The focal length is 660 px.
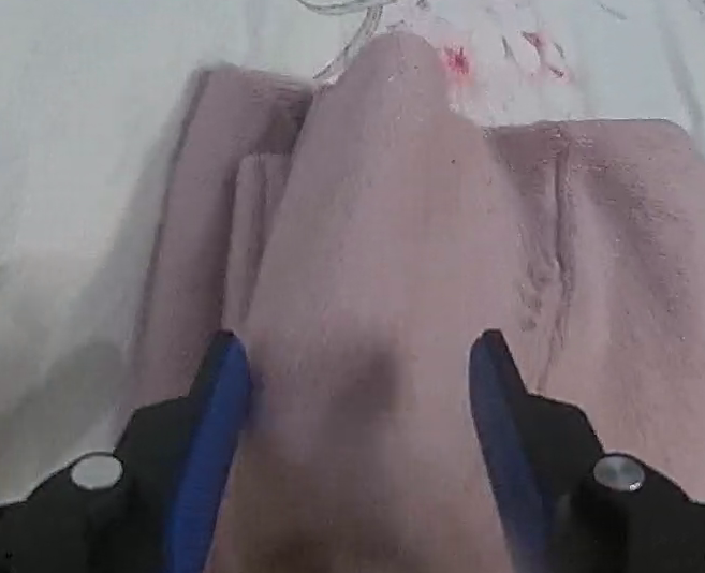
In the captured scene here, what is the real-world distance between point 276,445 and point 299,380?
0.050ft

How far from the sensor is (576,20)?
1.049 feet

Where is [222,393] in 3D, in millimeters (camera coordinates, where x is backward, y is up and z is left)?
(-109, -18, 22)

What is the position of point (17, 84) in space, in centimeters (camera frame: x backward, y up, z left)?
(-15.5, 5.2, 9.1)

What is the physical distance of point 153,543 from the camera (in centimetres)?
7.4

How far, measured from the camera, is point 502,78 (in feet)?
0.891

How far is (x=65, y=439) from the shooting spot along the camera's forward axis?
0.144 m

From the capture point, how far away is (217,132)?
182mm

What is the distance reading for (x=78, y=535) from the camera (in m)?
0.070

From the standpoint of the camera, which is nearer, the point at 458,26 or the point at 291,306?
the point at 291,306

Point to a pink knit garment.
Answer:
(623, 260)

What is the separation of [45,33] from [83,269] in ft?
0.235

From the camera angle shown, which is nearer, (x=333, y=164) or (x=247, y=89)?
(x=333, y=164)

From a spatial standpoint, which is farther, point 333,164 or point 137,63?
point 137,63

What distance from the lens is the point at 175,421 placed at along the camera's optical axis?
3.80 inches

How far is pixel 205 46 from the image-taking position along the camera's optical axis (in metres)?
0.194

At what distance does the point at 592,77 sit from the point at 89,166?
0.259 metres

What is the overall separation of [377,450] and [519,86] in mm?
201
